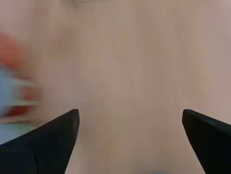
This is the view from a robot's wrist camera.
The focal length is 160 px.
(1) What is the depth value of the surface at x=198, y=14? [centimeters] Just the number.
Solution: 20.2
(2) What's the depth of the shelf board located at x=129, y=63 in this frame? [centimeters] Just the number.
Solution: 18.7
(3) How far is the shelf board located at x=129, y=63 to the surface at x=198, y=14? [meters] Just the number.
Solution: 0.115
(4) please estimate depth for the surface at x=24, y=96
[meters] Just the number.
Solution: 0.189
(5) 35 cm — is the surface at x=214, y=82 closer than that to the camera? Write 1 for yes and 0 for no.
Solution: 1
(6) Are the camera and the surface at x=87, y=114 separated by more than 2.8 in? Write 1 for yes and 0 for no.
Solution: 1
